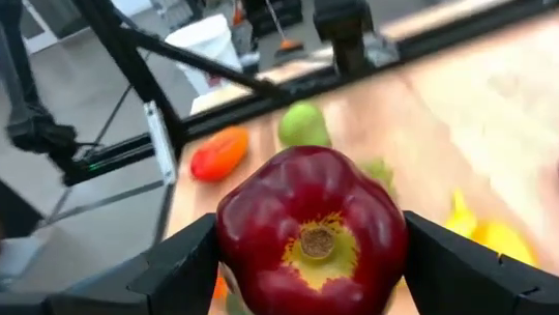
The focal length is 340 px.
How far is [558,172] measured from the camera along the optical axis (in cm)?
33.4

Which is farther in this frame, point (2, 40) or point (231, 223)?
point (2, 40)

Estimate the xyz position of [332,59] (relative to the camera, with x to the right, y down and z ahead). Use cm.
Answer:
(10.6, -19.5, 67.7)

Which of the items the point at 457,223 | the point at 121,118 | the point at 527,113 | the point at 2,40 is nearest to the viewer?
the point at 457,223

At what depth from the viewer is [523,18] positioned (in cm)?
57.5

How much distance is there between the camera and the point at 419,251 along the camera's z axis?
0.290ft

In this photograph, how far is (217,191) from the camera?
1.703 feet

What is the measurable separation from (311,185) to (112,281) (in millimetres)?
50

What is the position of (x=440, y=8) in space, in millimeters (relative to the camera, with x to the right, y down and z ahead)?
(331, -306, 699)

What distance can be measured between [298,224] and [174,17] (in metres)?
2.662

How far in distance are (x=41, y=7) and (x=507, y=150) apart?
6.552 meters

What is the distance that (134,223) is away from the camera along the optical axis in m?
1.921

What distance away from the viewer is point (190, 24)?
226.0 centimetres

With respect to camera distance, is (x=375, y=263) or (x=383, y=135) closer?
(x=375, y=263)

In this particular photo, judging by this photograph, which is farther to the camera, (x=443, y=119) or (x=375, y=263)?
(x=443, y=119)

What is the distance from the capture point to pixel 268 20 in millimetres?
3376

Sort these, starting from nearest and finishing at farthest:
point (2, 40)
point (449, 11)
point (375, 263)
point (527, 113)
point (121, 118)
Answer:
point (375, 263) < point (527, 113) < point (2, 40) < point (449, 11) < point (121, 118)

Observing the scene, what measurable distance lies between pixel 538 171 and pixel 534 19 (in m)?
0.362

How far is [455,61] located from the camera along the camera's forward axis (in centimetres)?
55.9

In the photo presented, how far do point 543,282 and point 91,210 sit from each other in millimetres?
2490

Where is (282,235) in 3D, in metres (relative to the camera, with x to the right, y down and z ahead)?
(0.001, 0.020, 0.084)

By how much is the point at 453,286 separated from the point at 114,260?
1971 millimetres

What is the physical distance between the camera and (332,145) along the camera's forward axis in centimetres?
50.8
